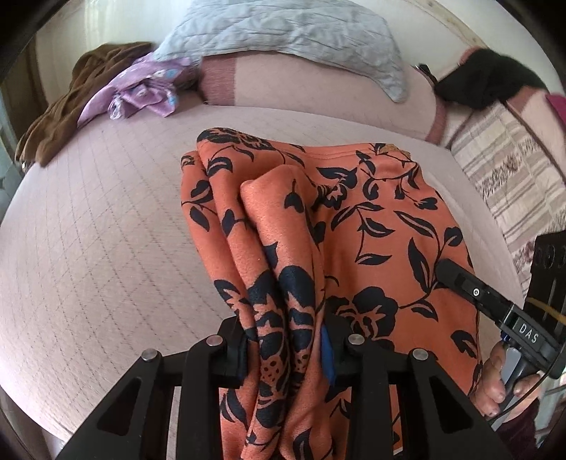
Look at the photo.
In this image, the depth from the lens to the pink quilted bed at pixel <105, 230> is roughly 22.3 cm.
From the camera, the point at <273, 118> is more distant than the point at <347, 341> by 35.2 cm.
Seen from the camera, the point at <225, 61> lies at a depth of 36.9 cm.
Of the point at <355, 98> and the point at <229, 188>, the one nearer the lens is the point at <229, 188>.
